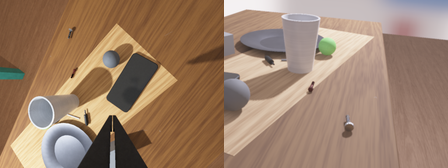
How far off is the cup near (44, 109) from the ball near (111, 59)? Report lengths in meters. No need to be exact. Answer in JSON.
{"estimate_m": 0.20}
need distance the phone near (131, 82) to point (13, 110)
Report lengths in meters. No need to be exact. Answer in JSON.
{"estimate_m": 2.49}
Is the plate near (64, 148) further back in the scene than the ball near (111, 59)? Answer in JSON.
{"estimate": true}
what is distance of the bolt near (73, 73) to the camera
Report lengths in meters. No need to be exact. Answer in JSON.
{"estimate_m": 0.27}
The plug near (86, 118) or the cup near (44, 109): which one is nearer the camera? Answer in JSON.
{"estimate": "cup"}
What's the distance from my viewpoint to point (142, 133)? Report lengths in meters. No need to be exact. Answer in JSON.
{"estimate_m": 0.23}
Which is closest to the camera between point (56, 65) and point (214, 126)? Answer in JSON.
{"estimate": "point (214, 126)"}
